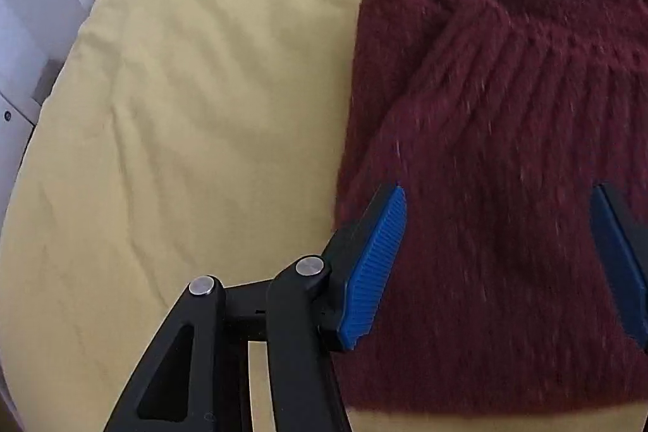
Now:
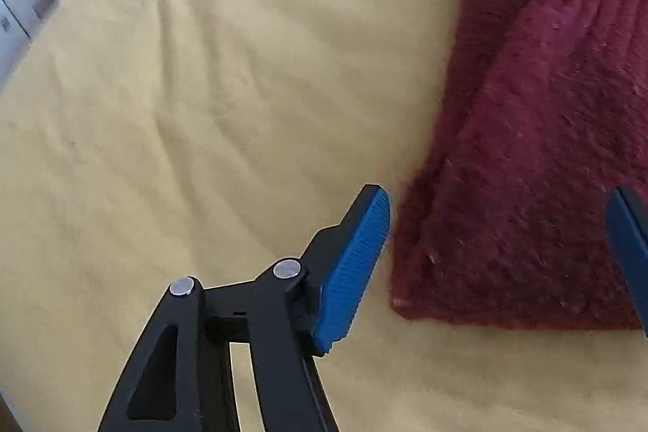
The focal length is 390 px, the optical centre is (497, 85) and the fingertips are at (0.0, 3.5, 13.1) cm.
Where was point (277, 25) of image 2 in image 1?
[205, 146]
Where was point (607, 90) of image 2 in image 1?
[489, 186]
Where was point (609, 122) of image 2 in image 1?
[491, 223]
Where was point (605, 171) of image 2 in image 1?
[486, 278]
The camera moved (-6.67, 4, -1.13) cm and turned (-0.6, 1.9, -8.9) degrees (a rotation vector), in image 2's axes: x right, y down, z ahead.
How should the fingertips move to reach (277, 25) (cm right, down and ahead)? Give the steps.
Match in image 1: (205, 146)
Lens distortion: too large to triangulate
Estimated depth ≈ 19.4 cm
Right of the camera ≈ -12.4 cm
Down from the camera ≈ -3.4 cm
From the fingertips = (right, down, depth) - fingertips = (-12.4, -3.4, 19.4) - (0.0, 3.5, 13.1) = (-12.4, -6.9, 6.3) cm
Between the fingers? no
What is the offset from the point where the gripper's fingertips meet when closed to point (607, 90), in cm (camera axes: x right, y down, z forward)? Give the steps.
Match in image 1: (489, 186)
Lens distortion: small
Without the rotation = (489, 186) rotated by (0.6, -1.9, 8.9) degrees = (461, 178)
Shift in x = 461 - 607 = -146 px
Pixels from centre = 461 - 497 = -36 px
Depth = (focal length × move right - pixels from centre × move ahead) / shift = (390 × (-6.67) - (-36) × (-1.13)) / (-146) = (-2601.3 - 40.68) / (-146) = -2641.98 / (-146) = 18.1 cm
Right of the camera ≈ 5.3 cm
Down from the camera ≈ 0.3 cm
From the fingertips = (right, down, depth) - fingertips = (5.3, 0.3, 18.1) - (0.0, 3.5, 13.1) = (5.3, -3.2, 5.0) cm
Between the fingers? no
